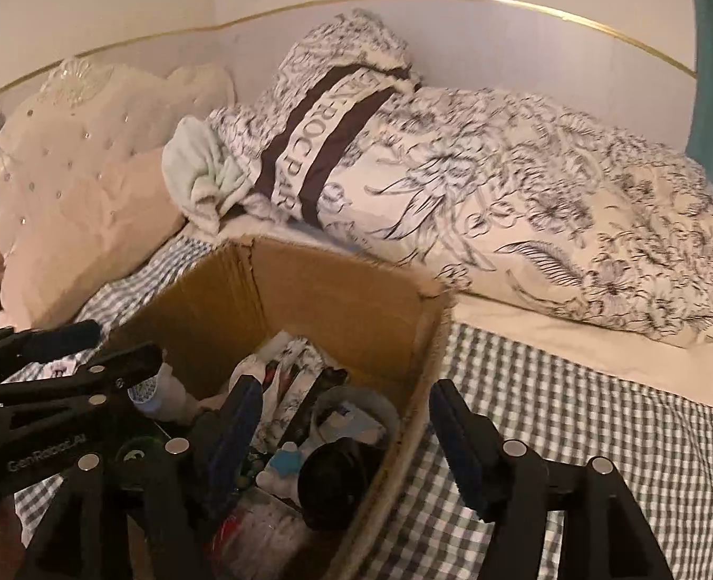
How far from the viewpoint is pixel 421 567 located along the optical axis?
0.636ft

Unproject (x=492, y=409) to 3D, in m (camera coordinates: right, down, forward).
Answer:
(0.149, 0.128, 0.315)

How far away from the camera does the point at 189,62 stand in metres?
1.130

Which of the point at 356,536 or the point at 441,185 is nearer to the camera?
the point at 356,536

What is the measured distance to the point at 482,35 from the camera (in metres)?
0.759

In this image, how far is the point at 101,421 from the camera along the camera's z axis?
0.082 meters

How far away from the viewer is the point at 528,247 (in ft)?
1.264

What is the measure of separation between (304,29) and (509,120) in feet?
3.480

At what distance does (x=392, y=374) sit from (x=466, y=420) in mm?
247

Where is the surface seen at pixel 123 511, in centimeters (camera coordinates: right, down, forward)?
(-6.2, 5.9, 5.5)

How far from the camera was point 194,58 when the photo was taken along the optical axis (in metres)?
1.141

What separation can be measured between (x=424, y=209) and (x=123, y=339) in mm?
377

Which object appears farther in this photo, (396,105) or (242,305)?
(396,105)

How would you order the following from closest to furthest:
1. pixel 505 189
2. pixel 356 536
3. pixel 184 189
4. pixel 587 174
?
pixel 356 536 < pixel 505 189 < pixel 587 174 < pixel 184 189

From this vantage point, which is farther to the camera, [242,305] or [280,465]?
[242,305]

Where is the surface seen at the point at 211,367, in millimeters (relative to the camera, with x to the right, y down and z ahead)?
(-154, 81, 314)

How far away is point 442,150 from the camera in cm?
42.6

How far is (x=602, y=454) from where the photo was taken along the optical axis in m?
0.251

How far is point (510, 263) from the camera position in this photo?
15.59 inches

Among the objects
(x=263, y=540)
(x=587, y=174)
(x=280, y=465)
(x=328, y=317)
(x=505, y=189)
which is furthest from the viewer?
(x=587, y=174)

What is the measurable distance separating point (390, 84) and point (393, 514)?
26.15 inches

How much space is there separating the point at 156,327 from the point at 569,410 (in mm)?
442

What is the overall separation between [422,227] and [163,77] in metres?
1.414
